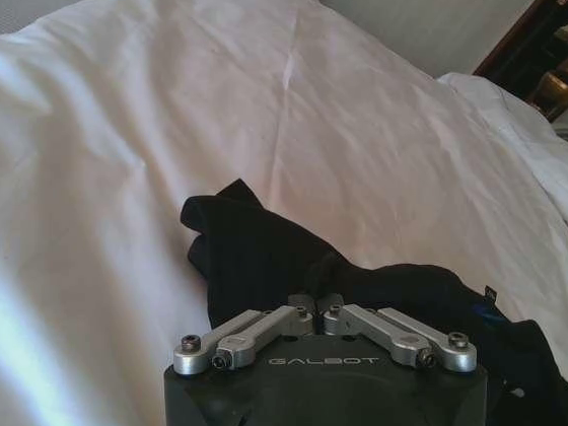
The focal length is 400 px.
> In this picture, how far from the camera is the dark cloth at (269,255) in m? Leave out the unit.
0.27
> whether point (493,1) is farther from the viewer than point (72,129)
Yes.
> Find the distance between the dark cloth at (269,255) and point (458,208). (Unit: m) Leave out the unit.
0.47
> For this image, is the camera closer to point (432,15) or not, when compared with point (458,208)?
No.
> which one closer to camera, point (483,0) or point (155,17)?
point (155,17)
> Is point (417,2) out past 5 metres from the camera?
No.
